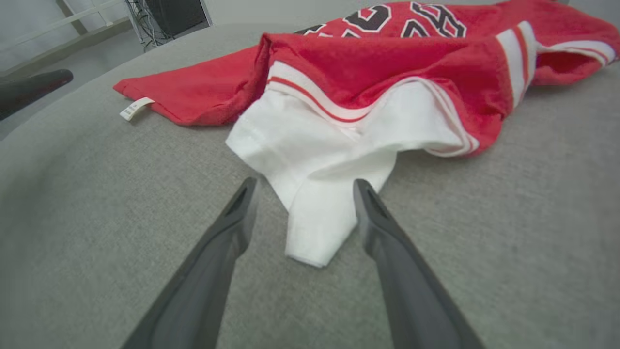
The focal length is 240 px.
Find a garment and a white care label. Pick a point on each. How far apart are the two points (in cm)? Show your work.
Garment: pixel (326, 93), depth ≈ 15.4 cm
White care label: pixel (128, 113), depth ≈ 21.6 cm
Offset in the image plane ≈ 17.8 cm
Depth offset = 21.6 - 15.4 = 6.2 cm
Distance = √(offset in the image plane² + depth offset²) = √(17.8² + 6.2²) = 18.8 cm
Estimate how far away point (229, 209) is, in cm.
8.7
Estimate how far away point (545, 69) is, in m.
0.152
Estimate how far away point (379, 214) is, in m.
0.086
